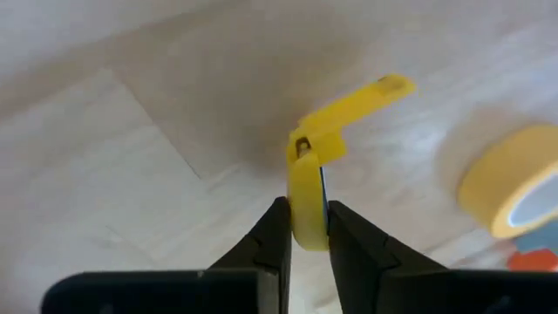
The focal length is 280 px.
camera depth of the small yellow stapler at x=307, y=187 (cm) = 9
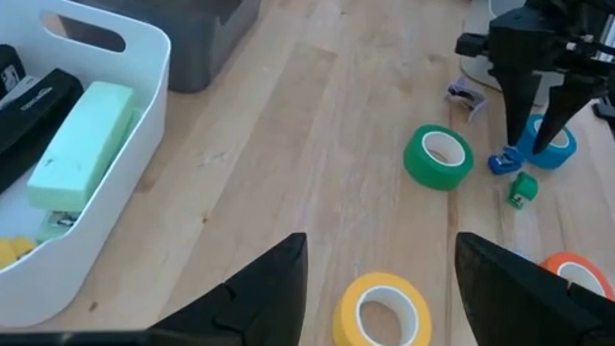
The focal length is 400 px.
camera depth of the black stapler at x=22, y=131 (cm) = 27
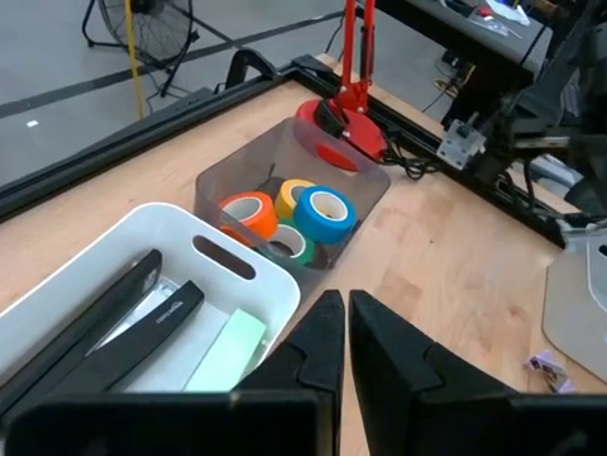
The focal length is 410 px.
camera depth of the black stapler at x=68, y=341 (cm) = 26
